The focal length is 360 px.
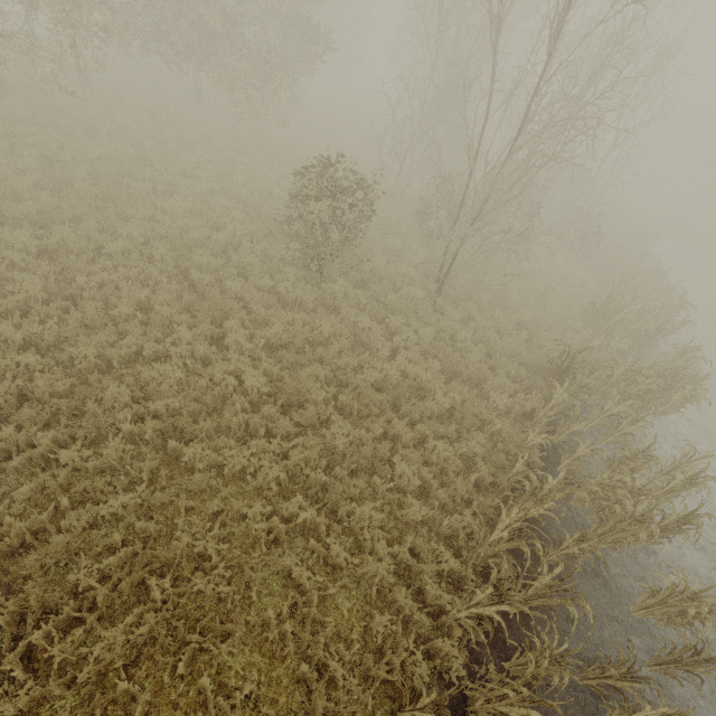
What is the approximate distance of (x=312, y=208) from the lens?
949 cm

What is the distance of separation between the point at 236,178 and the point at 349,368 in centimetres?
994

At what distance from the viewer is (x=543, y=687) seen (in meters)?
5.19

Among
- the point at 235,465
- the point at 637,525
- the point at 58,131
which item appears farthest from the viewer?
the point at 58,131

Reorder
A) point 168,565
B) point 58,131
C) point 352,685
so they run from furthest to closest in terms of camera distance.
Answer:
1. point 58,131
2. point 168,565
3. point 352,685

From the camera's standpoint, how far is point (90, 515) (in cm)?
479

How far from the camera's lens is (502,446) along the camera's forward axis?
8.05 meters

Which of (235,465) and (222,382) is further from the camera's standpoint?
(222,382)

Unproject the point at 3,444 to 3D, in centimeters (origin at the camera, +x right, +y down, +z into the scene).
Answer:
(-497, 122, 503)

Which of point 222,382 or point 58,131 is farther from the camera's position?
point 58,131

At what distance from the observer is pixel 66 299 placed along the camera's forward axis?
757 cm

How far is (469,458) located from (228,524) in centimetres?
500

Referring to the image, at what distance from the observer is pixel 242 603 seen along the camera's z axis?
479 centimetres

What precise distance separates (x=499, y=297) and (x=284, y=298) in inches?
324

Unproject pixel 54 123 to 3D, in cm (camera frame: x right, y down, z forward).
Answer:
(-1078, -832, 1271)

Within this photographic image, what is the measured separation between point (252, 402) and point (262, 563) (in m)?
3.01

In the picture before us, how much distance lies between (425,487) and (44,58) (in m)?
16.6

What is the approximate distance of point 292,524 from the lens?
5312 mm

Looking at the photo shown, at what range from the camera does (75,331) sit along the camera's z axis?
22.2 ft

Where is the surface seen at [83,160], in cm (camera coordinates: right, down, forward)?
(-846, -608, 1102)

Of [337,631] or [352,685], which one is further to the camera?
[337,631]

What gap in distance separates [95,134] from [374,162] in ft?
44.4

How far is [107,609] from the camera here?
172 inches
